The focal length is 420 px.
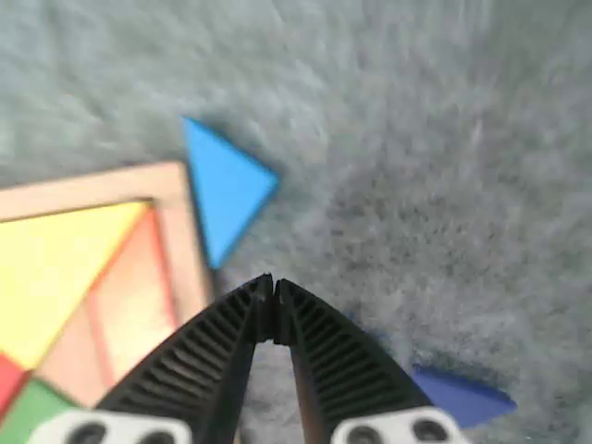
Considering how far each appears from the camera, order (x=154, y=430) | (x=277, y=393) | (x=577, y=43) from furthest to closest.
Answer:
(x=277, y=393), (x=577, y=43), (x=154, y=430)

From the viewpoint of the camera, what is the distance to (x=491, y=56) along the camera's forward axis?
127 millimetres

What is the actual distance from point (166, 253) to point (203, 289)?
16 millimetres

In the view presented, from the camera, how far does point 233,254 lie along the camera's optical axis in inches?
5.59

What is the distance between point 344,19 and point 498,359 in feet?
0.40

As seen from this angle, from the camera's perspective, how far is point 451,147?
132 mm

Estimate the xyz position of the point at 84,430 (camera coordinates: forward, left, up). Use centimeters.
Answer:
(7.2, 3.5, -3.7)

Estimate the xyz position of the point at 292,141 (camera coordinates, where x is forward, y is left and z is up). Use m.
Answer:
(0.136, 0.000, 0.025)

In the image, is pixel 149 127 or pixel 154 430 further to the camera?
pixel 149 127

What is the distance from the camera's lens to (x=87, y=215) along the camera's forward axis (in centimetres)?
13.4

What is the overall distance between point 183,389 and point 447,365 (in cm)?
9.5

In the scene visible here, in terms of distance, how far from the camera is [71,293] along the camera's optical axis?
0.14 metres

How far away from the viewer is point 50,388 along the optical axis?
144 millimetres

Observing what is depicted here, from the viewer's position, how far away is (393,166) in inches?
5.27

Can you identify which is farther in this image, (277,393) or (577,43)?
(277,393)

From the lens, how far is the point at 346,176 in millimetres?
136

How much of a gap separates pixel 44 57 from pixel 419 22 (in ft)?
0.40

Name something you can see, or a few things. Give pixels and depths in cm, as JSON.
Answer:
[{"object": "blue triangle", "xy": [223, 185], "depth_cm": 13.1}]
